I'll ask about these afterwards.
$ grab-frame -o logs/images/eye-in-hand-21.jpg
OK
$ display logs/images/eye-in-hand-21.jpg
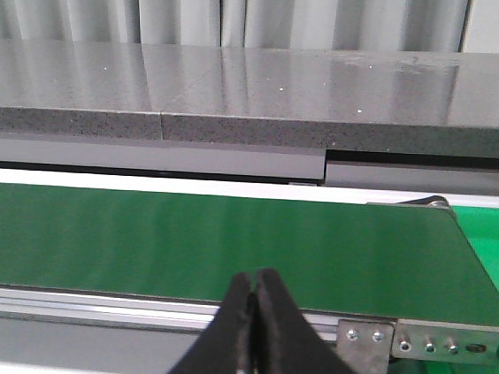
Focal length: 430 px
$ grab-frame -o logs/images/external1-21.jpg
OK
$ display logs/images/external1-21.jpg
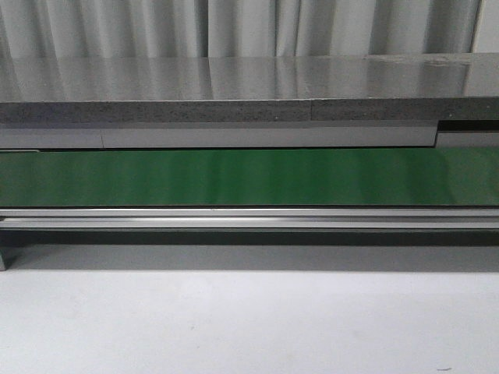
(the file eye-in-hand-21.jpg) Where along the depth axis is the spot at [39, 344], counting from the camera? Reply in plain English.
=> The spot at [39, 344] sits about 0.347 m away.
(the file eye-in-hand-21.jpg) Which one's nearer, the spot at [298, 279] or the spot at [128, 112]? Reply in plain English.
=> Pretty sure it's the spot at [298, 279].
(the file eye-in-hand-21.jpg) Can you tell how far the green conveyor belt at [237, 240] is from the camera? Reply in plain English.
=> 0.348 m, roughly.
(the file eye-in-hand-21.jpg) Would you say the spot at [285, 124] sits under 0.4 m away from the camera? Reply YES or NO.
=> NO
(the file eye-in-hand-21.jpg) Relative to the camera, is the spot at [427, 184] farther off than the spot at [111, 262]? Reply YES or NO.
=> YES
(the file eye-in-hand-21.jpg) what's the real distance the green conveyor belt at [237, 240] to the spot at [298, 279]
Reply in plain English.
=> roughly 0.065 m
